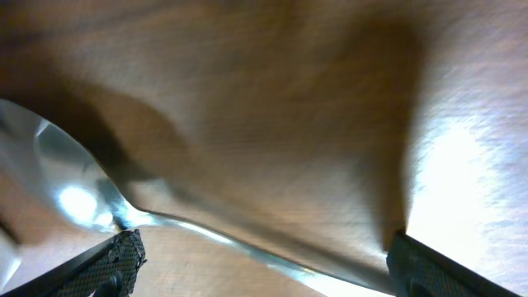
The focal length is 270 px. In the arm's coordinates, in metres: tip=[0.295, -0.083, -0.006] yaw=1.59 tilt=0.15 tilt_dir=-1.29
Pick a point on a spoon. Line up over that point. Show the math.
Spoon: pixel (48, 161)
Spot straight below the gripper: (264, 230)
Error right in the picture ≈ -0.078 m
Error up in the picture ≈ 0.026 m
Picture right, in the arm's axes = (cos(yaw), sin(yaw)) = (cos(1.59), sin(1.59)) = (-0.019, 1.000)
Picture up, in the arm's axes = (-sin(yaw), cos(yaw)) = (-1.000, -0.019)
Move = error right × picture right + error up × picture up = -0.078 × (-0.019, 1.000) + 0.026 × (-1.000, -0.019) = (-0.025, -0.078) m
Target = tip + move = (0.295, -0.083) + (-0.025, -0.078) = (0.270, -0.161) m
Distance to move = √((-0.025)² + (-0.078)²) = 0.082 m
Lined up already (within 0.02 m)? 0.082 ≥ 0.02, so no
